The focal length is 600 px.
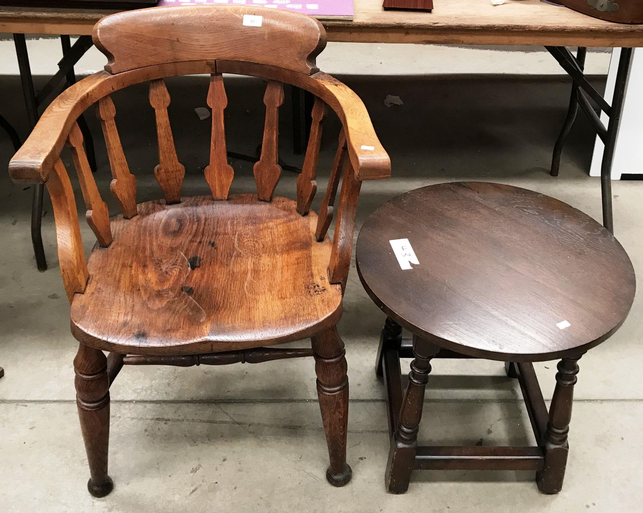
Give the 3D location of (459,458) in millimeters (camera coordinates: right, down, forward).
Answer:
(285, 417, 1247)

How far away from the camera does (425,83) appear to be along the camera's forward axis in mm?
3291

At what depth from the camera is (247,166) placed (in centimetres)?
253

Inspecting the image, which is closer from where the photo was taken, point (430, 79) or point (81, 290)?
point (81, 290)

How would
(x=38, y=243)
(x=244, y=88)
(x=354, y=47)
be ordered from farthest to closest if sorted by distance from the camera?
(x=354, y=47) > (x=244, y=88) > (x=38, y=243)

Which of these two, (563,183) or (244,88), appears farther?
(244,88)

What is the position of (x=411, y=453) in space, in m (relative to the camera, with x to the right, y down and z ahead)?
(0.19, 0.41, 1.25)

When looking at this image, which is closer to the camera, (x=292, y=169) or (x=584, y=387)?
(x=584, y=387)

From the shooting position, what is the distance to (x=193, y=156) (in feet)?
8.49

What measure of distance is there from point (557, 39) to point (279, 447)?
124cm

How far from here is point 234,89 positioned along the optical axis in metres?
3.17

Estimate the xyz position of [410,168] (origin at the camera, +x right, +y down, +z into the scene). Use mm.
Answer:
(375, -373, 2547)

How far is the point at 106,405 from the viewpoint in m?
1.19

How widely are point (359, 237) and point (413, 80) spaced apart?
7.67 feet

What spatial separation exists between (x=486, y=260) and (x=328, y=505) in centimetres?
63

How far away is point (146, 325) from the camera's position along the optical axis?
1.05 metres

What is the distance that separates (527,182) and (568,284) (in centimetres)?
144

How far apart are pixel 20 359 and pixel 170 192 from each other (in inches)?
27.1

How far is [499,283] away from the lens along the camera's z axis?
3.69ft

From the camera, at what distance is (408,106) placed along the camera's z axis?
3.07 m

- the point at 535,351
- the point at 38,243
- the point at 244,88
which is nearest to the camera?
the point at 535,351

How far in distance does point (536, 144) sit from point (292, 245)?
1870 millimetres

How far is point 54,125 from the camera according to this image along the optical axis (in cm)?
101
